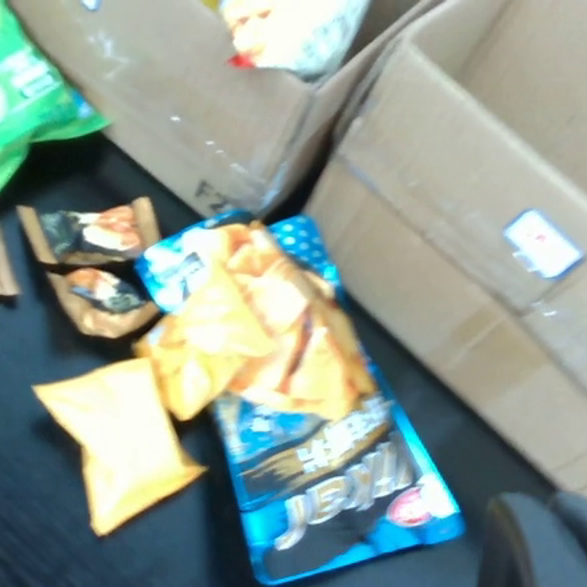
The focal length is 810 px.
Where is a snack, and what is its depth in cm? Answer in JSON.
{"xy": [136, 463], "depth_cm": 45.4}
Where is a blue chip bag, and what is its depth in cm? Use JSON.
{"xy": [335, 494], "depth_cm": 45.5}
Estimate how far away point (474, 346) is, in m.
0.531
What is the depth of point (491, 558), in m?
0.114
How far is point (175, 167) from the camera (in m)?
0.568
